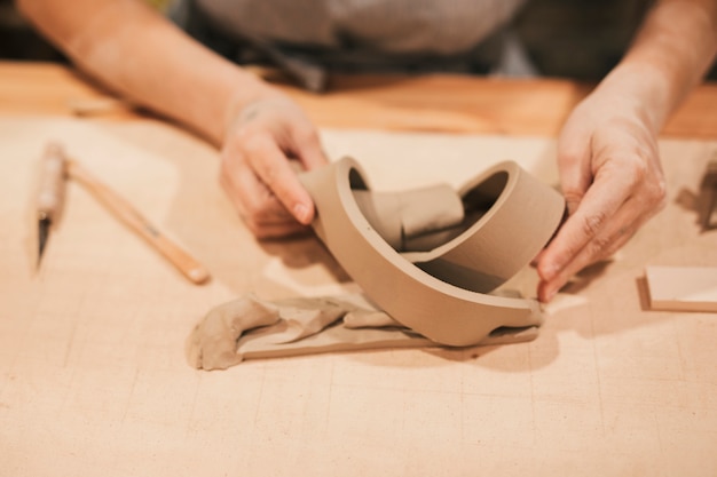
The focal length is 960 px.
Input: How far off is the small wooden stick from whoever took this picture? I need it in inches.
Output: 28.7
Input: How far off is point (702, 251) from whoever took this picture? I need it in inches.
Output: 27.4
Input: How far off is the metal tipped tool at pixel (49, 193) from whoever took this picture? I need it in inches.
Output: 29.1
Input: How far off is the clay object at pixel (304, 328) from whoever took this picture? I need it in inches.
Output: 25.4
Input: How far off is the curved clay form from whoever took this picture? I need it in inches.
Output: 24.8
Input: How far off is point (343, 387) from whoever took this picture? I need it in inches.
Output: 24.9
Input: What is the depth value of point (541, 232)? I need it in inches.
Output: 24.7
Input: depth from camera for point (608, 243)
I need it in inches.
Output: 25.9
